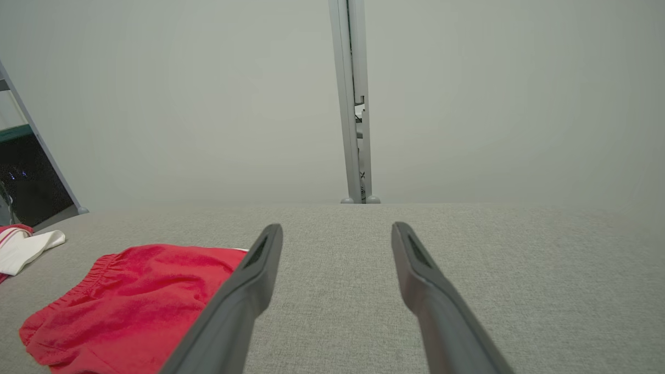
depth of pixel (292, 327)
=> about 227 mm
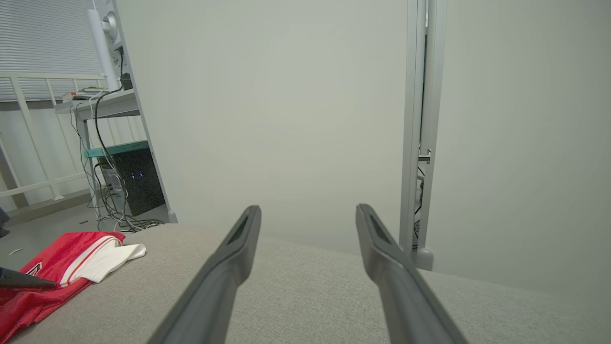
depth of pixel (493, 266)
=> about 533 mm
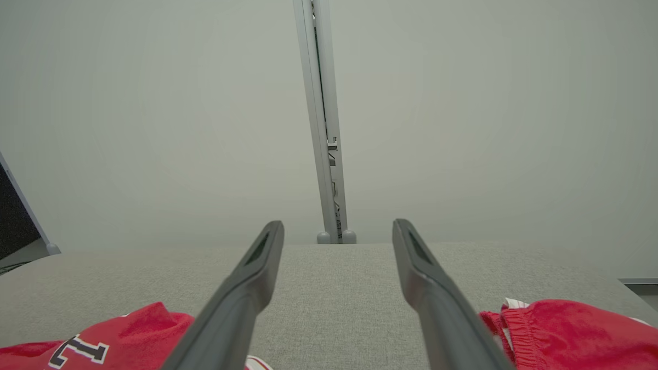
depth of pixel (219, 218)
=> about 776 mm
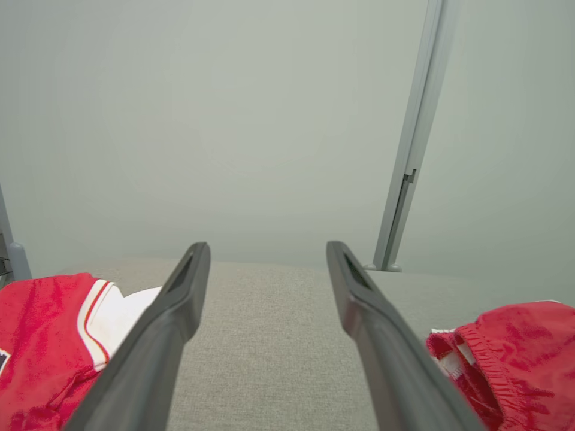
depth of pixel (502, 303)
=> about 427 mm
